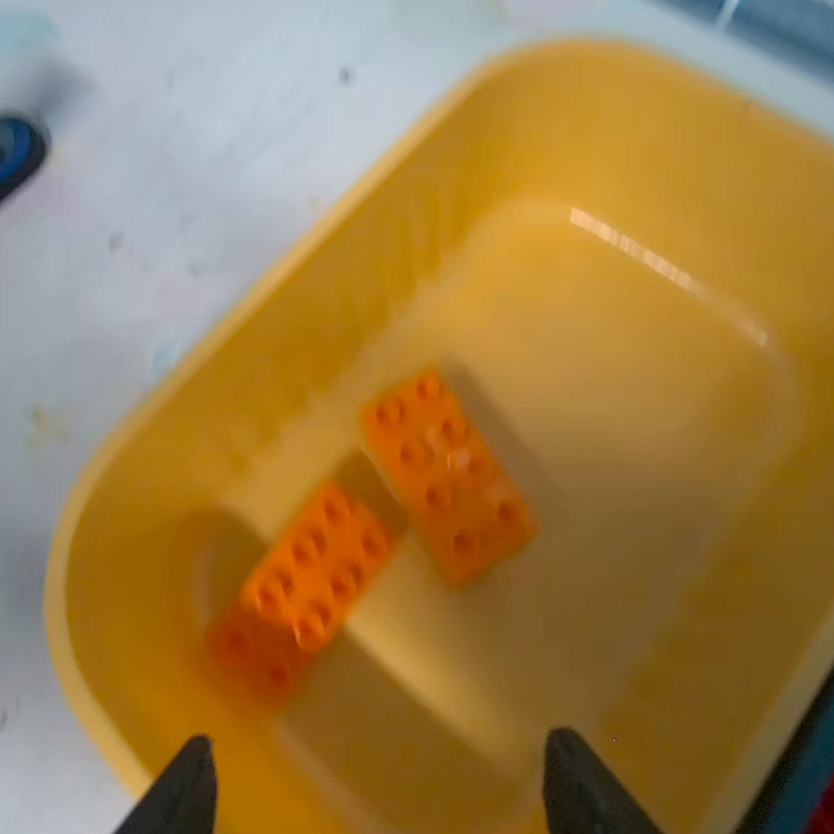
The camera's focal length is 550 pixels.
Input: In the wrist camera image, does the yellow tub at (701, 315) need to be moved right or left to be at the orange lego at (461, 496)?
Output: left
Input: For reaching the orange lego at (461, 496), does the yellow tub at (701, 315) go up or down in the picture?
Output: down
